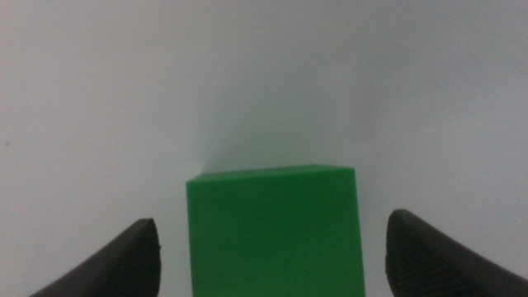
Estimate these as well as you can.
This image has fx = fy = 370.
Query: Where is the green cube left-right relative to the gripper fingers, and how far?
Result: 0.2 cm to the left.
Query: Please tell me how far I should go up or down in the gripper frame to center on the green cube.
Result: 0.8 cm up.
